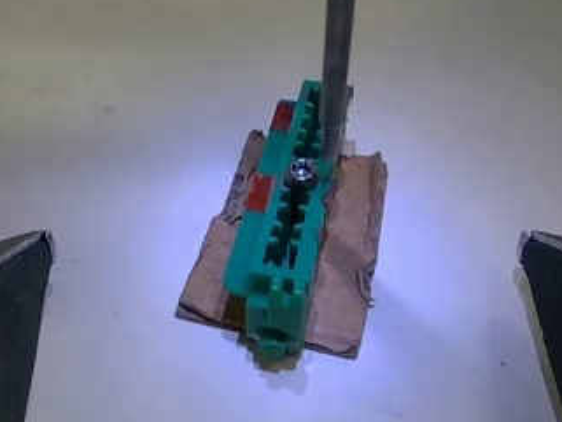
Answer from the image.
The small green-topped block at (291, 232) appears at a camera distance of 10.0 cm.
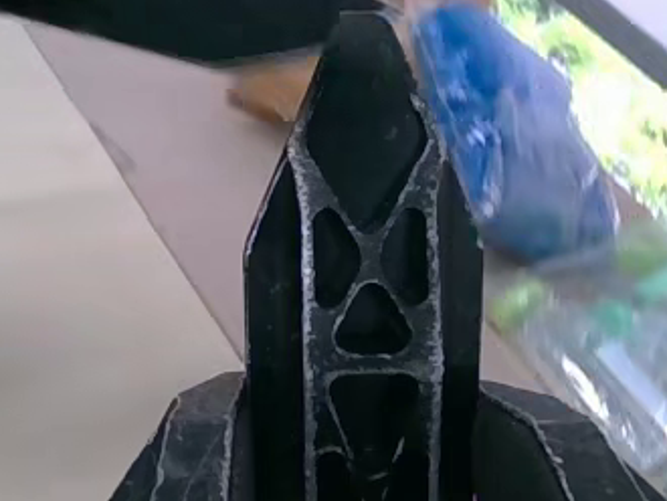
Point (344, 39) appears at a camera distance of 9.2 cm.
